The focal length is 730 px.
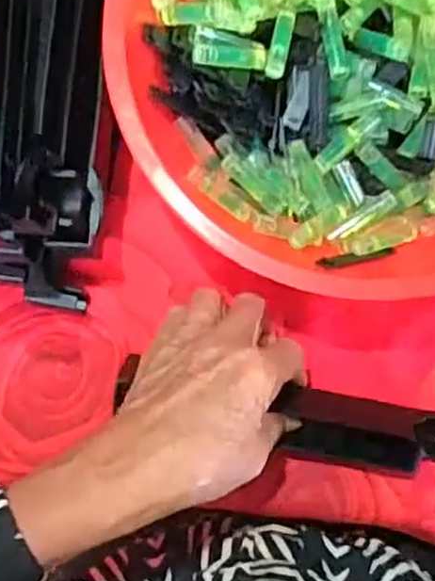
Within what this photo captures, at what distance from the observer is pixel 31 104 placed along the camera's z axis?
358 mm

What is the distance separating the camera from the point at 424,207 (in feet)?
1.302

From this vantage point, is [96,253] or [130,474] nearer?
[130,474]

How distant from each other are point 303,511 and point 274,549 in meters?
0.033

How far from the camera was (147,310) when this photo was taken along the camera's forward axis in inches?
16.30

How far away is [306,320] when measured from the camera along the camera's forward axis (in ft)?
1.347

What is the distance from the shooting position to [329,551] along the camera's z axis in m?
0.419

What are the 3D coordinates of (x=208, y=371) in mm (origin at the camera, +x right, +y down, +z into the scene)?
(-4, 37, 323)

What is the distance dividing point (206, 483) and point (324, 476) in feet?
0.355

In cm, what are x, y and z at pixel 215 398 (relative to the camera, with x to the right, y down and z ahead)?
(-0.1, 4.8, 31.6)

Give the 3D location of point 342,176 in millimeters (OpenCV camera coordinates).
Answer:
(67, -60, 403)

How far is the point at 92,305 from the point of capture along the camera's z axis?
413 mm

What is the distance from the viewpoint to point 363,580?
396 mm

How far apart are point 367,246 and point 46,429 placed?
202 mm

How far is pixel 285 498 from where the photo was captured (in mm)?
391

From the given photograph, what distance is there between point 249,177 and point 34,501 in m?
0.198

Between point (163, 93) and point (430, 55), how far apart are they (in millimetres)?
138

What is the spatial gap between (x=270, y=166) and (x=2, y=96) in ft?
0.460

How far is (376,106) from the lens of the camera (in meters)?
0.404
